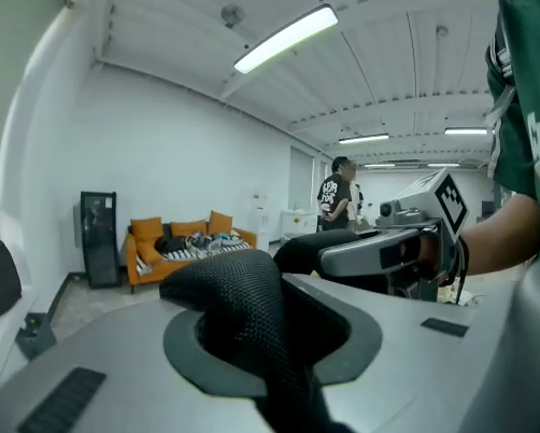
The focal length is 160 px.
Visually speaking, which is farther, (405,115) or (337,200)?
(405,115)

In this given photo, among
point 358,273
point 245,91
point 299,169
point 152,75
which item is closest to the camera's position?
point 358,273

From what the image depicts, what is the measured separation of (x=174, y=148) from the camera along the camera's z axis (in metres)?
2.31

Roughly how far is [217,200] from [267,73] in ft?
8.20

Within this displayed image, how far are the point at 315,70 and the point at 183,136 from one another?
2.50m

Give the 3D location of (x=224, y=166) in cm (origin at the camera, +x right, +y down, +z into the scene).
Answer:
(-91.7, -98.8, 304.7)

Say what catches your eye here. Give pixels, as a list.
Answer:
- black mesh strap (246,302)

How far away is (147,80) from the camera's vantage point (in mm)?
1690

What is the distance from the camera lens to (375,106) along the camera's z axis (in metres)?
2.58

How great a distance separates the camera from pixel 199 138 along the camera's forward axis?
2583 mm

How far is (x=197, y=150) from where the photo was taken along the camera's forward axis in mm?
2602

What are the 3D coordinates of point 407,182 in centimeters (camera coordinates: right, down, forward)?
(555.6, -119.7, 530.2)

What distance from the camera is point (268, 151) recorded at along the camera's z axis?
3891 mm

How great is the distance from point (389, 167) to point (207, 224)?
707.3cm

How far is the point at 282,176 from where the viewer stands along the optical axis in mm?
4378

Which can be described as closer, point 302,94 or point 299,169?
point 302,94

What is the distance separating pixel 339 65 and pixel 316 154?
4016 mm

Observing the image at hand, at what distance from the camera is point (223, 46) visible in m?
1.49
